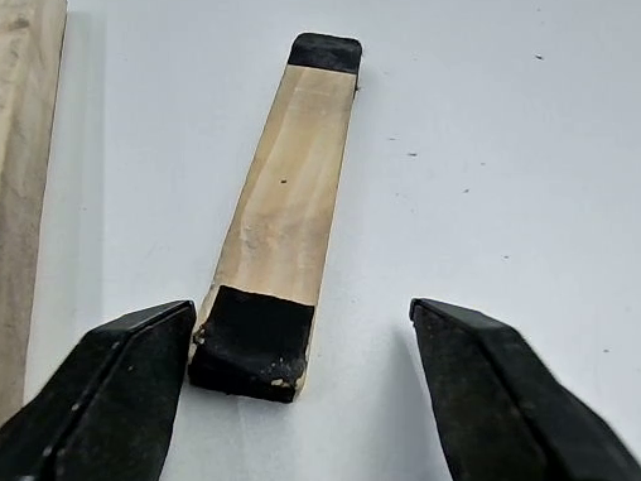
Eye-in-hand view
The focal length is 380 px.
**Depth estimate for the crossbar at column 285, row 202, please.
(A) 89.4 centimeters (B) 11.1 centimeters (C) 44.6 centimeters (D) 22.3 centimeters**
(B) 11.1 centimeters

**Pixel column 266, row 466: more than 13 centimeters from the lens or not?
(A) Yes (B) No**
(B) No

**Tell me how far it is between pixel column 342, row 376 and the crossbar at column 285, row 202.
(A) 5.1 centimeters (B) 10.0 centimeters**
(A) 5.1 centimeters

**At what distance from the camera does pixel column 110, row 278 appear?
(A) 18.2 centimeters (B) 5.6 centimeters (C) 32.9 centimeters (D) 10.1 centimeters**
(D) 10.1 centimeters

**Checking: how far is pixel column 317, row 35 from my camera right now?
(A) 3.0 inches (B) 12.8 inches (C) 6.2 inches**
(C) 6.2 inches

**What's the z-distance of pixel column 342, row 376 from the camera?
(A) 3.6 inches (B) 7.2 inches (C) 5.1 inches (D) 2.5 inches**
(A) 3.6 inches

